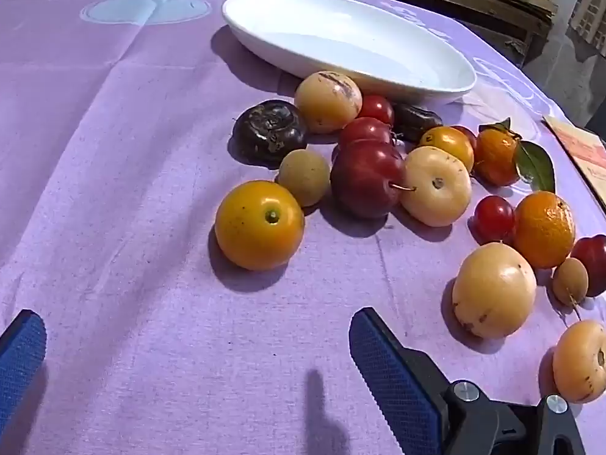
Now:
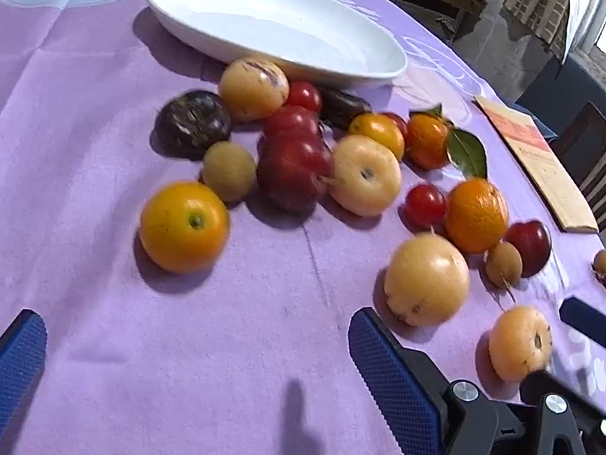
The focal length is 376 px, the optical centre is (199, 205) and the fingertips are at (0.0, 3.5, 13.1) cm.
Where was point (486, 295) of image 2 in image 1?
[552, 311]
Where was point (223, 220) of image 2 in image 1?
[298, 218]
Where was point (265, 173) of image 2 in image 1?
[338, 178]
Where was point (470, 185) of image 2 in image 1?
[538, 198]
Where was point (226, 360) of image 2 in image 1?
[292, 360]
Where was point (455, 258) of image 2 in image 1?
[523, 267]
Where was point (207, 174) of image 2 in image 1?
[283, 178]
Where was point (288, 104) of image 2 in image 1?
[362, 116]
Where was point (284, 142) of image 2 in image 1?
[357, 149]
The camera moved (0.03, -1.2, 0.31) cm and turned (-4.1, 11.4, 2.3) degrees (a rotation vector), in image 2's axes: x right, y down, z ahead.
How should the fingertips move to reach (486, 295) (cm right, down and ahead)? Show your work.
Same point in image 1: (552, 311)
Lens distortion: too large to triangulate
Depth: about 17.9 cm
Right of the camera: about 17.9 cm
Down from the camera: about 5.6 cm
From the fingertips = (right, down, depth) - fingertips = (17.9, 5.6, 17.9) - (0.0, 3.5, 13.1) = (17.9, 2.1, 4.8) cm
Would closing now pinch that exact spot? no
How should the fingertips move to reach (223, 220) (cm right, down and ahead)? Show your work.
Same point in image 1: (298, 218)
Lens distortion: small
Corrected for the turn = (298, 218) rotated by (4.1, -11.4, -2.3) degrees = (221, 189)
Parallax in y = 189 - 220 = -31 px
Pixels from centre = 189 - 205 = -16 px
Depth = (focal length * move down - pixels from centre * move ahead) / parallax = (376 * (-1.2) - (-16) * 0.31) / (-31) = (-451.2 - (-4.96)) / (-31) = -446.24 / (-31) = 14.4 cm
Right of the camera = (x - centre x) * depth / focal length = (223 - 199) * 14.4 / 376 = 0.9 cm
Down from the camera = (y - centre y) * depth / focal length = (220 - 205) * 14.4 / 376 = 0.6 cm
From the fingertips = (right, down, depth) - fingertips = (0.9, 0.6, 14.4) - (0.0, 3.5, 13.1) = (0.9, -2.9, 1.3) cm
Would closing now pinch that exact spot? no
